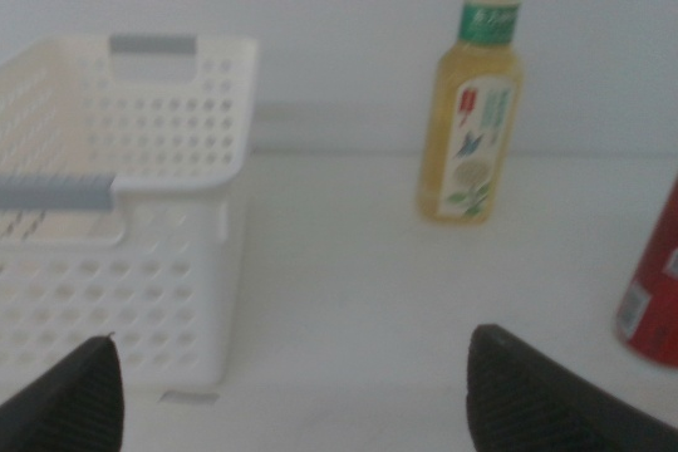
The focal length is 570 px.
Query: Tell me the sideways offset of the bottle at pixel x=478, y=77 relative to the end effector. Roughly is fine.
Result: For the bottle at pixel x=478, y=77: 148 mm to the right.
Query: Figure out if the end effector must move up or down in its own image frame to point at the green label at pixel x=490, y=20.
Result: Up in the wrist-cam view.
Query: By how much should the gripper move forward to bring its tips level with the bottle at pixel x=478, y=77? Roughly is fine.
Result: 337 mm.
Query: How should the jaws travel relative to themselves to get to the basket at pixel x=57, y=183? Roughly is fine.
Result: I'd say 98 mm to the left, 2 mm up and 135 mm forward.
Query: Left or right: which way must the jaws travel to line up with the can at pixel x=648, y=306?
Result: Right!
Query: Should the end effector go left or right so it's aligned with the green label at pixel x=490, y=20?
Result: Confirmed: right.
Query: Given the gripper's current pointing direction, how far ahead of the fingertips is the green label at pixel x=490, y=20? Roughly is fine.
Result: It's 339 mm.
